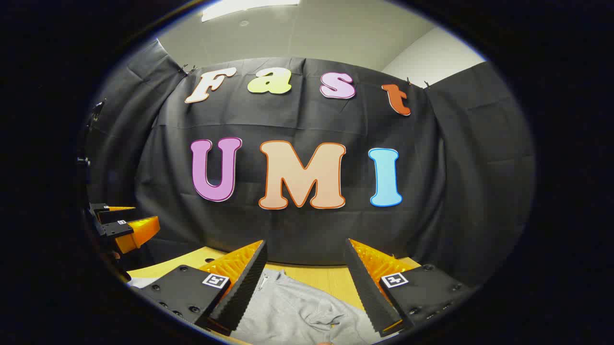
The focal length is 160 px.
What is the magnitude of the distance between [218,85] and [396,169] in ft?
3.68

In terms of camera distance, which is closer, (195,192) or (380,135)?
(195,192)

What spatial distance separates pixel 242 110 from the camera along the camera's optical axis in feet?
2.16

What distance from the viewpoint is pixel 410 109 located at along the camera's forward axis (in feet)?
2.45

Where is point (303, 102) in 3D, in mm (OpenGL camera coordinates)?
(-19, 431, -705)

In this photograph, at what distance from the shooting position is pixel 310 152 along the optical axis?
26.53 inches

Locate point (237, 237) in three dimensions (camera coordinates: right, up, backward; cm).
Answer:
(-33.9, -33.9, -64.0)

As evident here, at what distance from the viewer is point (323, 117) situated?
2.302ft

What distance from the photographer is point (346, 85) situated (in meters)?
0.74

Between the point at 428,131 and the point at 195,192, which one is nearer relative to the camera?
the point at 195,192

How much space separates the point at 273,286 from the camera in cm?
42.7

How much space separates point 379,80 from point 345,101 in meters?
0.41

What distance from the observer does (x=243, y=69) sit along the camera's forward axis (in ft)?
2.21

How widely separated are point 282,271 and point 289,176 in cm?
48.4

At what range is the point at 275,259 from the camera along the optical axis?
25.02 inches

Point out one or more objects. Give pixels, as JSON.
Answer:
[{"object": "garment", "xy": [297, 311]}]

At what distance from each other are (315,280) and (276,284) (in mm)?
167
